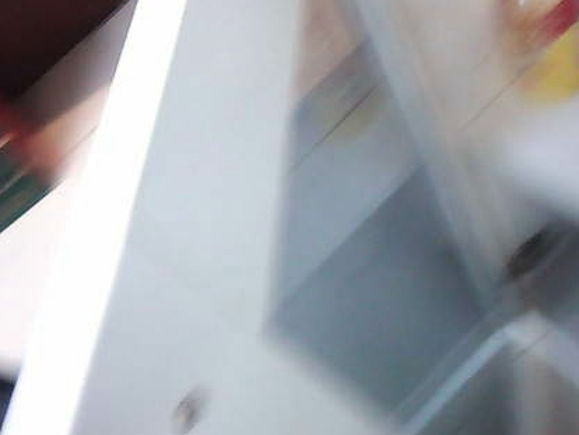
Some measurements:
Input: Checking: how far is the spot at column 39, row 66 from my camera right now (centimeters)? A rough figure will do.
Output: 177
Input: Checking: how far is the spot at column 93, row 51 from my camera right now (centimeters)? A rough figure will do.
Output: 174
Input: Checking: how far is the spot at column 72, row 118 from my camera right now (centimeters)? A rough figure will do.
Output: 162
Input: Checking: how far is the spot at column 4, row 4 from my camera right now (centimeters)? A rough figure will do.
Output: 164
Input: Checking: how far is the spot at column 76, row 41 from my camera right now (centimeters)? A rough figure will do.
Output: 178
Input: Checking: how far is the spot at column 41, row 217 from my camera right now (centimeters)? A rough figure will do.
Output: 144
